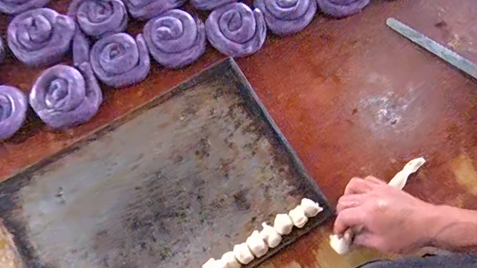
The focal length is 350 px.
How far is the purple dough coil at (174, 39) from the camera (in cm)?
65.6
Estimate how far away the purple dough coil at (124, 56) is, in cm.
64.5
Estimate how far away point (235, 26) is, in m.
0.658
